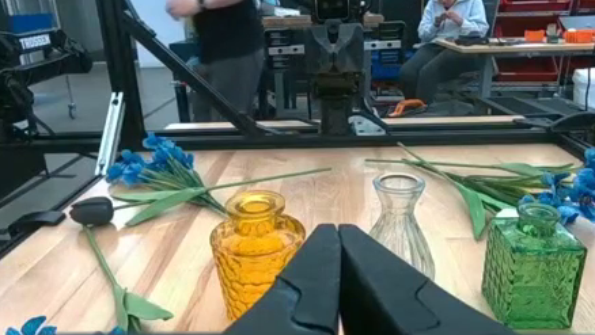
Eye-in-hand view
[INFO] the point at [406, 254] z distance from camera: 0.33 m.
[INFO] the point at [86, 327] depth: 0.35 m.
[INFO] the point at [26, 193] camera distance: 2.85 m.
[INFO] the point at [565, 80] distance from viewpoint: 3.23 m.
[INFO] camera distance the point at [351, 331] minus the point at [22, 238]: -0.41 m.
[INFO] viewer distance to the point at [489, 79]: 3.15 m.
